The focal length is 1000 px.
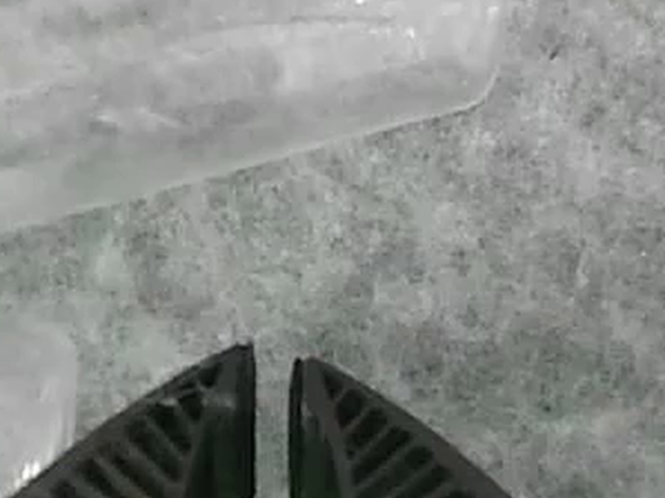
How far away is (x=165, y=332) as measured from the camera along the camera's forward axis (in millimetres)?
140

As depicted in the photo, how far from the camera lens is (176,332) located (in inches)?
5.51

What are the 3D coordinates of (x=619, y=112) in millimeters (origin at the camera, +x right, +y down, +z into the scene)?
(42, -20, 146)

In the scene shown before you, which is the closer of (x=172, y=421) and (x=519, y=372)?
(x=172, y=421)

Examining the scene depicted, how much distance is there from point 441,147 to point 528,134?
0.013 meters

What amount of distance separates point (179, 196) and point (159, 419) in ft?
0.124

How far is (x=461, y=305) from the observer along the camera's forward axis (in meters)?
0.142

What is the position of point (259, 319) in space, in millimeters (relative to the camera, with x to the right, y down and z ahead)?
(-10, 10, 141)

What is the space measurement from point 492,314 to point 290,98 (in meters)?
0.042

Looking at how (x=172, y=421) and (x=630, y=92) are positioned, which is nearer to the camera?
(x=172, y=421)

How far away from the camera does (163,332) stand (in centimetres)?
14.0

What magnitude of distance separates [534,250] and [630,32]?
3.6 cm

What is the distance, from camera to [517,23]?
148mm

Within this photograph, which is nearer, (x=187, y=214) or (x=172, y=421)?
(x=172, y=421)

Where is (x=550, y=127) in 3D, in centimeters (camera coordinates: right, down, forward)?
(3.2, -1.8, 14.6)

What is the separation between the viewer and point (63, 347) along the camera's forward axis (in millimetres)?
139

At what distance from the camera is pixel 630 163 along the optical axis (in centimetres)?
14.6

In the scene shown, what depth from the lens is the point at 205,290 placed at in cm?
14.1

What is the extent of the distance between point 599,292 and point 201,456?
0.064m

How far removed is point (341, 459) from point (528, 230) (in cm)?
5.0

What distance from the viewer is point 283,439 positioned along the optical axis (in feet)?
0.458
